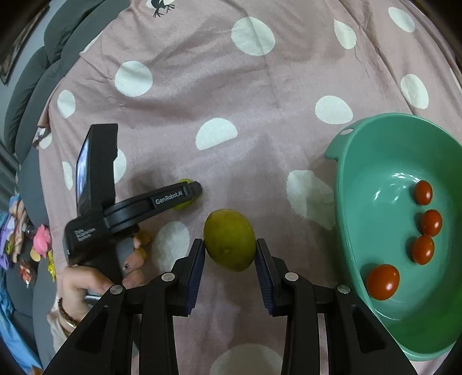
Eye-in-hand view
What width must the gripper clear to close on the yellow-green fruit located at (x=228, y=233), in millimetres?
32 mm
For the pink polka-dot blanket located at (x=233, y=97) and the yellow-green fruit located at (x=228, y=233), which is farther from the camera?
the pink polka-dot blanket
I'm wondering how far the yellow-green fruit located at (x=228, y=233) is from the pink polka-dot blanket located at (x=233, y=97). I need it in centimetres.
23.6 cm
